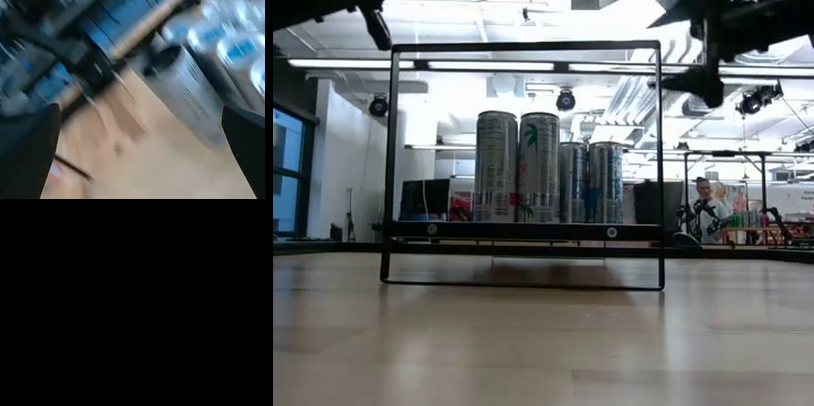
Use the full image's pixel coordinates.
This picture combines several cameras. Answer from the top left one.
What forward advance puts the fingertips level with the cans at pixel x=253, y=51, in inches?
approx. 4.7 in
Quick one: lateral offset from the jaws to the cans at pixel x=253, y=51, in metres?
0.109 m right
